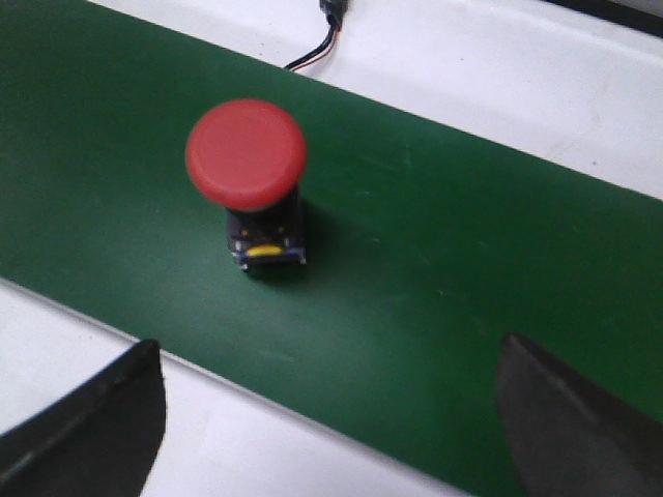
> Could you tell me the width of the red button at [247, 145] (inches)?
Roughly 1.4 inches
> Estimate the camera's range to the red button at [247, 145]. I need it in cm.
Roughly 16.0 centimeters
